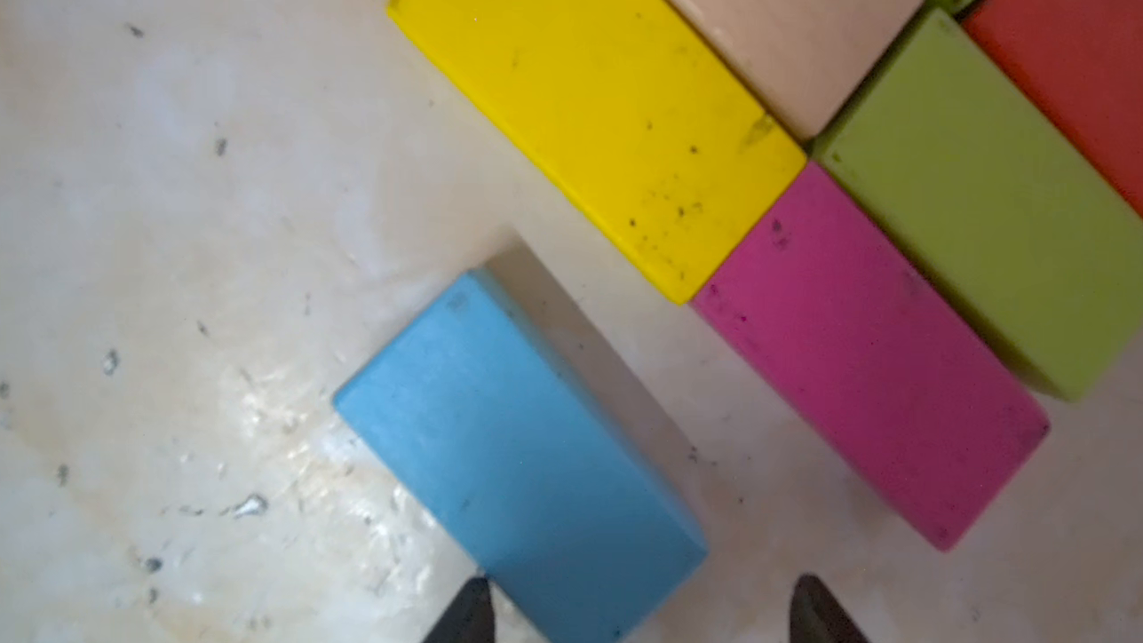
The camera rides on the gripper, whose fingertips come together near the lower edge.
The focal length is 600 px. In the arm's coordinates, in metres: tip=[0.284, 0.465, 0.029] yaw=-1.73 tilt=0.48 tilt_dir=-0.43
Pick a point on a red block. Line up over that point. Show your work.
Red block: at (1084, 20)
Going straight down, the gripper lands at: (631, 624)
Error right in the image ≈ 0.073 m
Error up in the image ≈ 0.091 m
Image right, in the arm's axes = (cos(yaw), sin(yaw)) = (cos(-1.73), sin(-1.73)) = (-0.159, -0.987)
Image up, in the arm's axes = (-sin(yaw), cos(yaw)) = (0.987, -0.159)
Move = error right × image right + error up × image up = 0.073 × (-0.159, -0.987) + 0.091 × (0.987, -0.159) = (0.078, -0.087) m
New position = tip + move = (0.284, 0.465) + (0.078, -0.087) = (0.362, 0.378) m
Length of the move = √(0.078² + (-0.087)²) = 0.117 m
Lined up before the move (within 0.02 m)? 0.117 ≥ 0.02, so no
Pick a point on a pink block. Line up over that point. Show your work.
Pink block: at (818, 302)
Going straight down, the gripper lands at: (631, 624)
Error right in the image ≈ 0.029 m
Error up in the image ≈ 0.048 m
Image right, in the arm's axes = (cos(yaw), sin(yaw)) = (cos(-1.73), sin(-1.73)) = (-0.159, -0.987)
Image up, in the arm's axes = (-sin(yaw), cos(yaw)) = (0.987, -0.159)
Move = error right × image right + error up × image up = 0.029 × (-0.159, -0.987) + 0.048 × (0.987, -0.159) = (0.043, -0.036) m
New position = tip + move = (0.284, 0.465) + (0.043, -0.036) = (0.327, 0.429) m
Length of the move = √(0.043² + (-0.036)²) = 0.056 m
Lined up before the move (within 0.02 m)? 0.056 ≥ 0.02, so no
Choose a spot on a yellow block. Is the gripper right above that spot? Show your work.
Yellow block: at (528, 6)
Going straight down, the gripper lands at: (631, 624)
Error right in the image ≈ -0.017 m
Error up in the image ≈ 0.087 m
Image right, in the arm's axes = (cos(yaw), sin(yaw)) = (cos(-1.73), sin(-1.73)) = (-0.159, -0.987)
Image up, in the arm's axes = (-sin(yaw), cos(yaw)) = (0.987, -0.159)
Move = error right × image right + error up × image up = -0.017 × (-0.159, -0.987) + 0.087 × (0.987, -0.159) = (0.089, 0.003) m
New position = tip + move = (0.284, 0.465) + (0.089, 0.003) = (0.373, 0.468) m
Length of the move = √(0.089² + 0.003²) = 0.089 m
Lined up (within 0.02 m)? 0.089 ≥ 0.02, so no
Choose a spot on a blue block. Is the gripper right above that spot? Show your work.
Blue block: at (469, 406)
Going straight down, the gripper lands at: (631, 624)
Error right in the image ≈ -0.025 m
Error up in the image ≈ 0.032 m
Image right, in the arm's axes = (cos(yaw), sin(yaw)) = (cos(-1.73), sin(-1.73)) = (-0.159, -0.987)
Image up, in the arm's axes = (-sin(yaw), cos(yaw)) = (0.987, -0.159)
Move = error right × image right + error up × image up = -0.025 × (-0.159, -0.987) + 0.032 × (0.987, -0.159) = (0.036, 0.020) m
New position = tip + move = (0.284, 0.465) + (0.036, 0.020) = (0.320, 0.485) m
Length of the move = √(0.036² + 0.020²) = 0.041 m
Lined up (within 0.02 m)? 0.041 ≥ 0.02, so no
